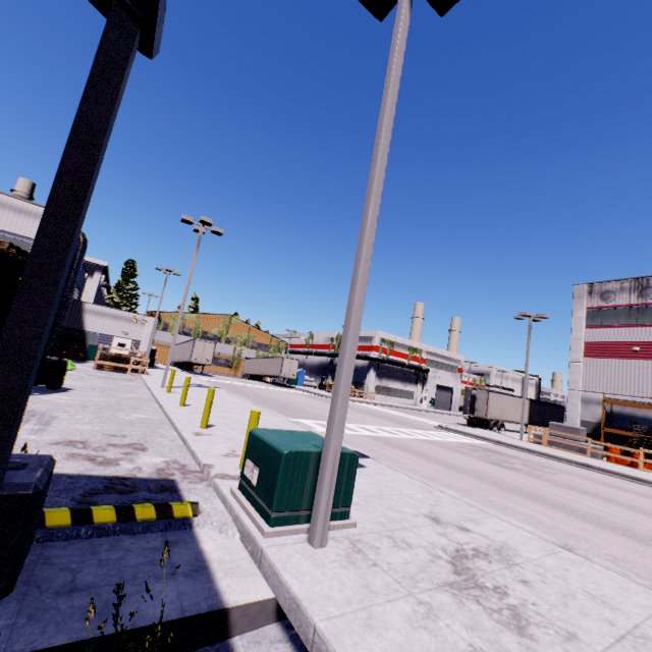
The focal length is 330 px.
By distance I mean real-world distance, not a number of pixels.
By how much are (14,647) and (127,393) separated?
14107 millimetres

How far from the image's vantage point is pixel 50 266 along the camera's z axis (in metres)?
2.85

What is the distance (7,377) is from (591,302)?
127 ft

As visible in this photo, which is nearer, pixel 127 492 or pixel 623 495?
pixel 127 492

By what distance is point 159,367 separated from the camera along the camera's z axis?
37125 mm

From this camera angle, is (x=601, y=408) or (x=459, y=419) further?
(x=459, y=419)

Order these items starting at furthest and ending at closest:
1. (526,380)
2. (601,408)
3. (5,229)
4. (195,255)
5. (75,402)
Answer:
(601,408) → (526,380) → (5,229) → (195,255) → (75,402)

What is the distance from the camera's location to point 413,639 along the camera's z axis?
9.48ft

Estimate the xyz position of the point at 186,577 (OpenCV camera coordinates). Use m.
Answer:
(-1.51, 2.72, 3.53)

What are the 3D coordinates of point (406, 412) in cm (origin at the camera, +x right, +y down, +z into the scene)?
(988, 1050, 3978)

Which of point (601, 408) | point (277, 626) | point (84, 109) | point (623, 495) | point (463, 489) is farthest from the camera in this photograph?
point (601, 408)

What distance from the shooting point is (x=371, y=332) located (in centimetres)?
5325

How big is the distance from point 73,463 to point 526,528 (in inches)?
330

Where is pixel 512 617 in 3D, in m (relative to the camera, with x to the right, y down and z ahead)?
(1.97, 3.08, 3.44)

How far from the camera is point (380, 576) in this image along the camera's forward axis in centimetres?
377

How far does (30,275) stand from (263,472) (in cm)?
362

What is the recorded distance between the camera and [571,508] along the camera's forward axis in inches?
359

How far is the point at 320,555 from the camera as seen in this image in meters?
3.97

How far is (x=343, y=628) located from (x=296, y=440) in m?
2.43

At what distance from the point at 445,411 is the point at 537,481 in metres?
48.9

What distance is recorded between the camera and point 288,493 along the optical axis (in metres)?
4.42

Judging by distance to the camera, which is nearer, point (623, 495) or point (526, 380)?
point (623, 495)

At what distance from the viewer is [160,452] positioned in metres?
7.27
